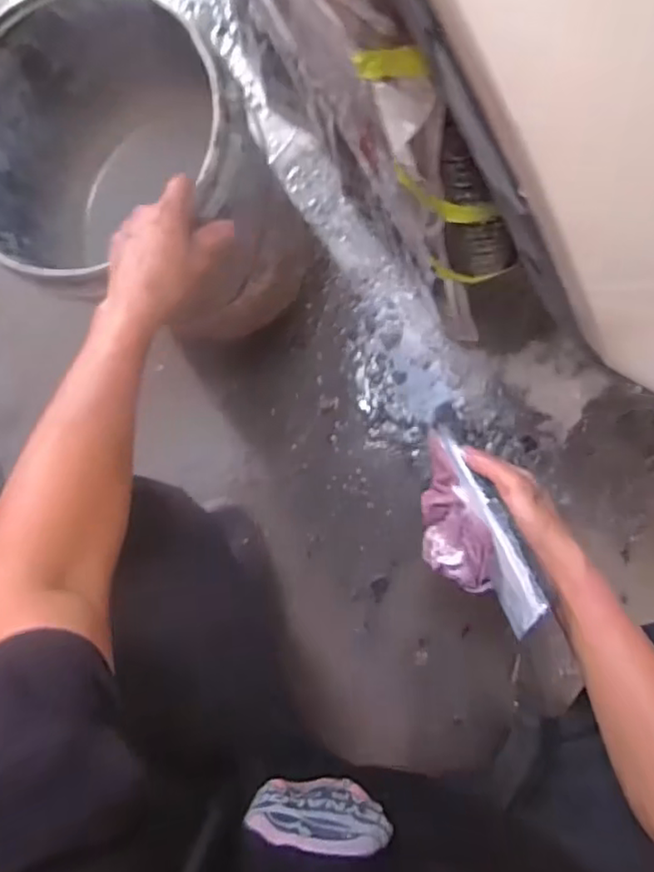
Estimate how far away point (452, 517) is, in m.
0.593
